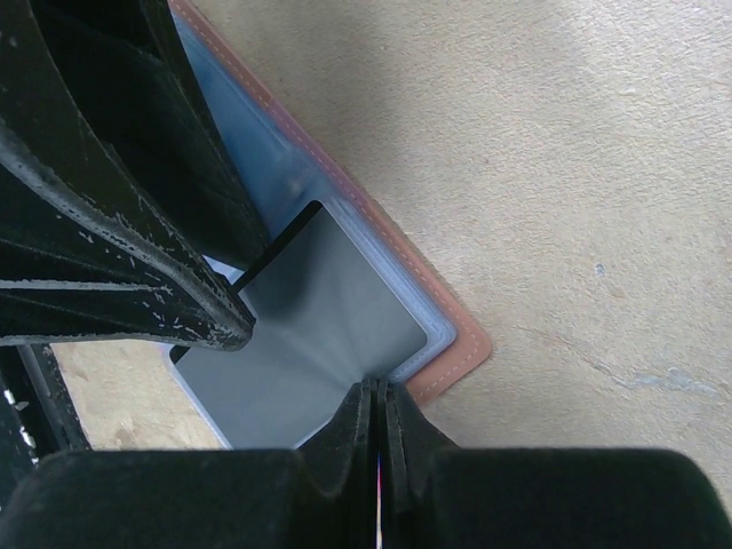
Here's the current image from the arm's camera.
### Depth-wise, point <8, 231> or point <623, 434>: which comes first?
point <8, 231>

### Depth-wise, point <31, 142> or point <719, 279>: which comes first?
point <31, 142>

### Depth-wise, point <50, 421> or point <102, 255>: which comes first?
point <102, 255>

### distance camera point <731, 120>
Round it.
about 11 cm

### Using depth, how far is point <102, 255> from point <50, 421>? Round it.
about 18 cm

